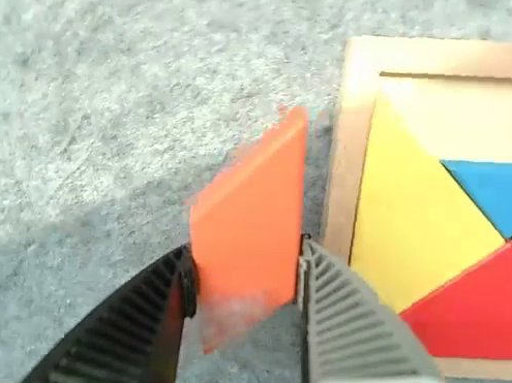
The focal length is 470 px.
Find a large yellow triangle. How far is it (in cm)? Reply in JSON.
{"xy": [421, 232], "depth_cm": 15.2}
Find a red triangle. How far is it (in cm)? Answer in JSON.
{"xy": [497, 312], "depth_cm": 16.2}
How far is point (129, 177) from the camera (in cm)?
16.2
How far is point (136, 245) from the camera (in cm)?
17.0
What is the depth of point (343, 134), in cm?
14.3
